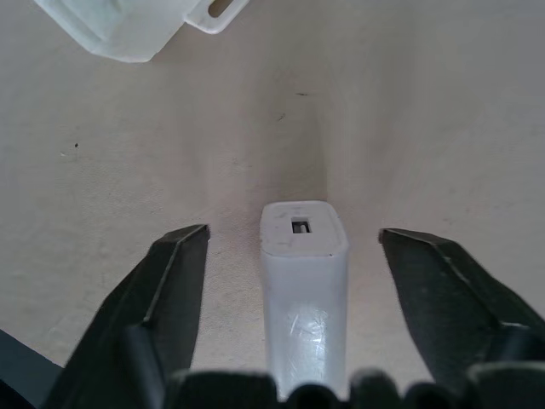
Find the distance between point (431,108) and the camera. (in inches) 4.2
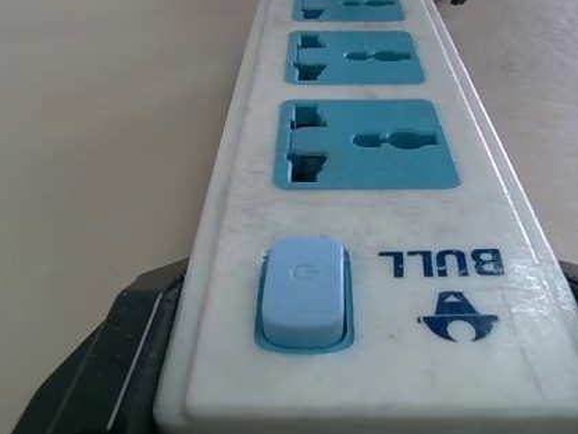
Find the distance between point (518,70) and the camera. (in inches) 7.8
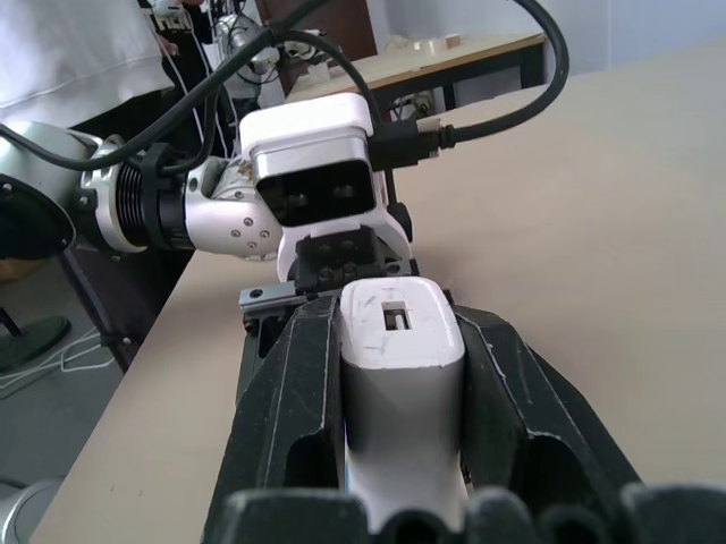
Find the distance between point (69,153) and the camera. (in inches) 10.2
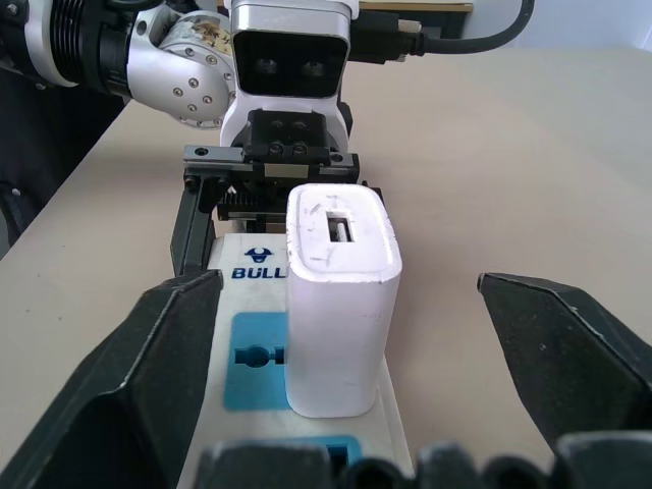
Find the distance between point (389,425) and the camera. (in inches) 4.1
